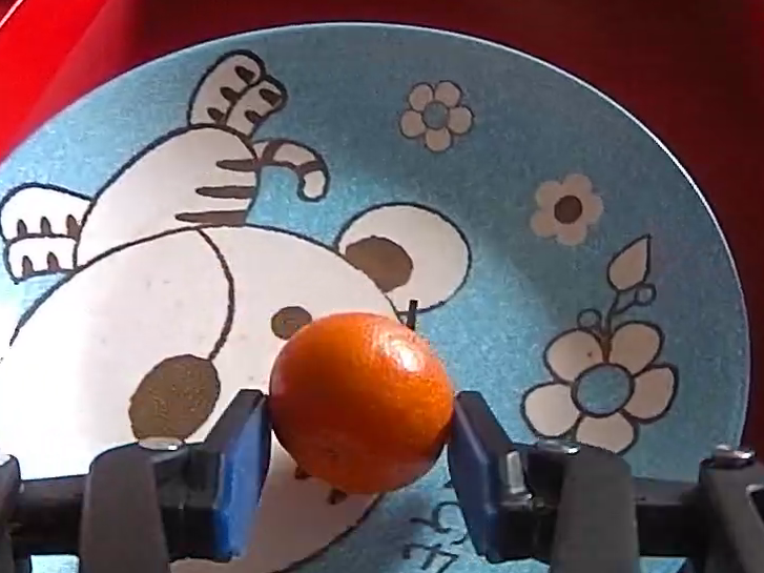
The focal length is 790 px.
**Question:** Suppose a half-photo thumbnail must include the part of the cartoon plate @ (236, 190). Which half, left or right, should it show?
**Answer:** left

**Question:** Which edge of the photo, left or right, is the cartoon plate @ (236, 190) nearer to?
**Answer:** left

